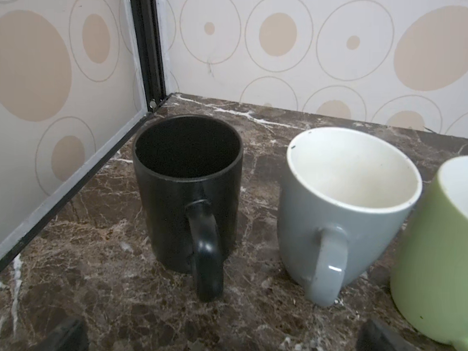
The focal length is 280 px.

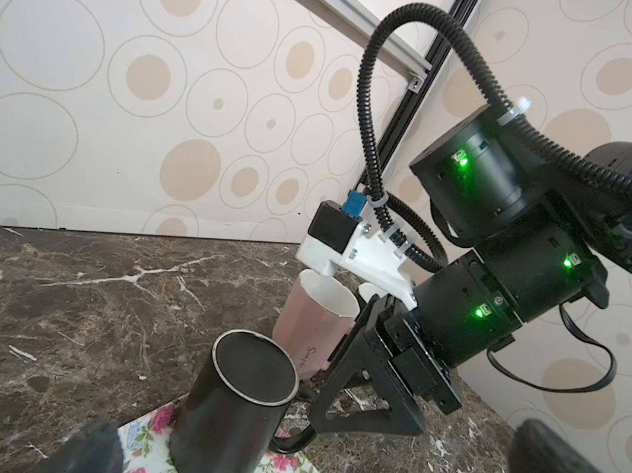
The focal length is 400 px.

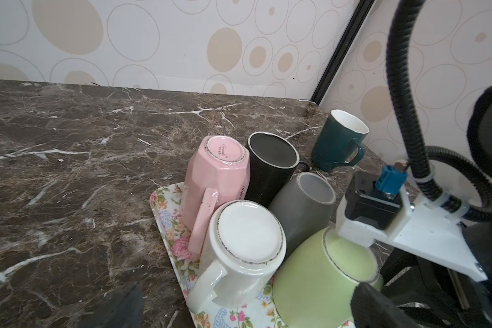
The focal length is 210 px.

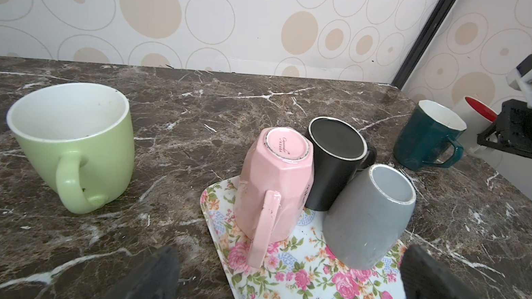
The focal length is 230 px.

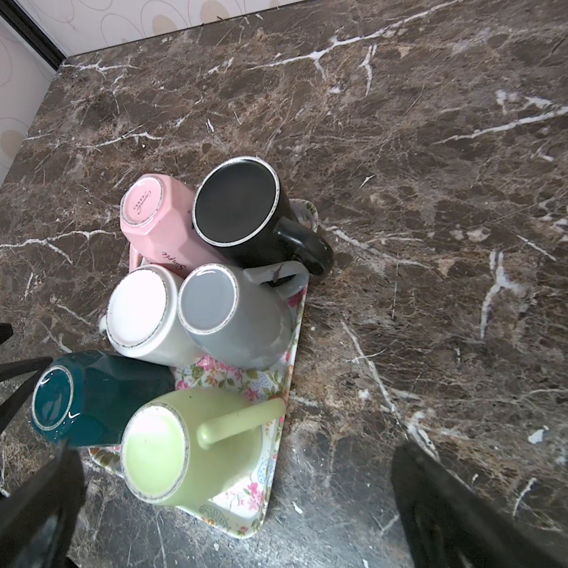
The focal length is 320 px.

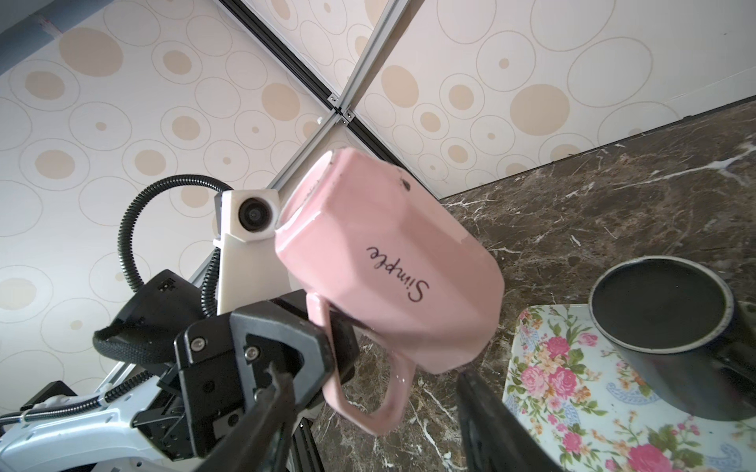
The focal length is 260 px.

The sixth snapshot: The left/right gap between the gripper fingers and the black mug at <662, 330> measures 0.203 m to the right.
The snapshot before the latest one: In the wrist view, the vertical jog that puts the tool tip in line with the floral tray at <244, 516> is 0.208 m down.
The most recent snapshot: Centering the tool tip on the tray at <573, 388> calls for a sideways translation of 0.215 m to the right.
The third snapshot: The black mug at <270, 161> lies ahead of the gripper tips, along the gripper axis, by 0.200 m.
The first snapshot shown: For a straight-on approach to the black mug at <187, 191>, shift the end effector 0.020 m to the left and 0.002 m up.
